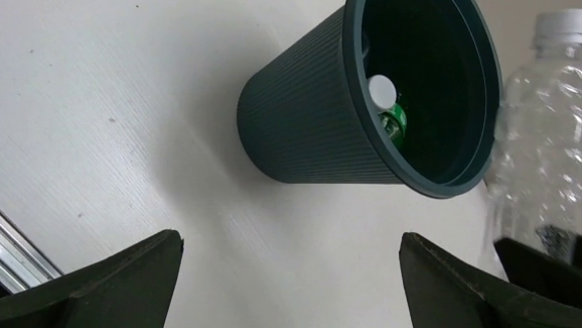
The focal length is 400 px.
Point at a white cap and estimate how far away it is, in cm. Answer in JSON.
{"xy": [566, 25], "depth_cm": 27.2}
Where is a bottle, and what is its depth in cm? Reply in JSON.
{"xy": [548, 108], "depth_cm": 27.8}
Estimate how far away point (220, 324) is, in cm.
47.6
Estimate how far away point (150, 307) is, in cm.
12.3
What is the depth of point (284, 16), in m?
0.566
